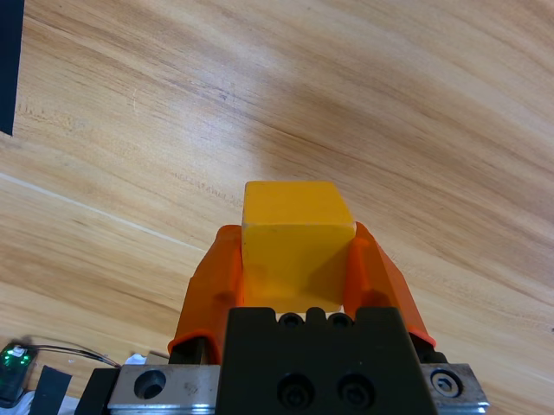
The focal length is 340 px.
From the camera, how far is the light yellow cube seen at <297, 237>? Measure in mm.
Approximately 119 mm
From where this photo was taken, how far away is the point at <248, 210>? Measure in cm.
Approximately 12.4 cm
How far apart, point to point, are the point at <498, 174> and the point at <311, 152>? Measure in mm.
Approximately 113 mm
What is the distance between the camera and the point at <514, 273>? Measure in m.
Approximately 0.235 m
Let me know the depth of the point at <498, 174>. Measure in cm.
Approximately 20.1 cm
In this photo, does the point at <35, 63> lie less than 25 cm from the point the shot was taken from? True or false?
True
